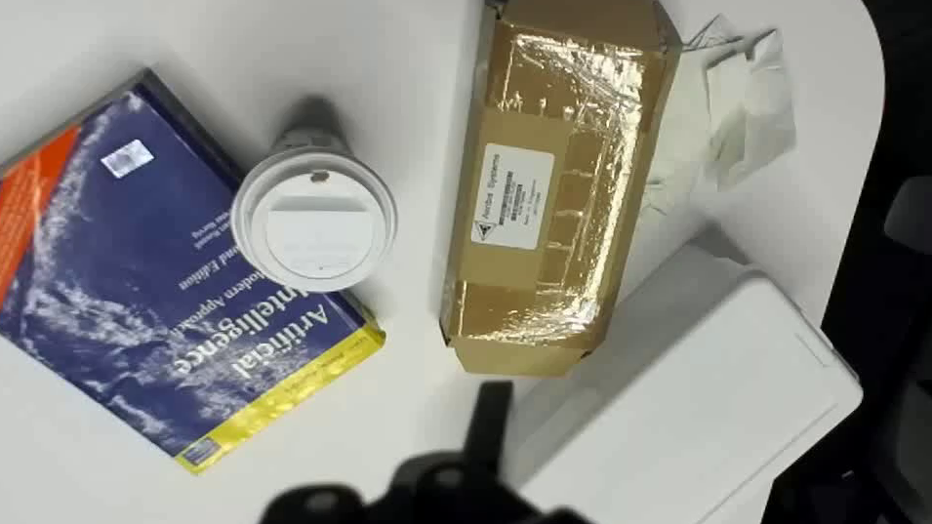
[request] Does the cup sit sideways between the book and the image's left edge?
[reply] No.
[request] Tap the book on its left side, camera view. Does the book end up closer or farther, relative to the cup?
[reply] Closer.
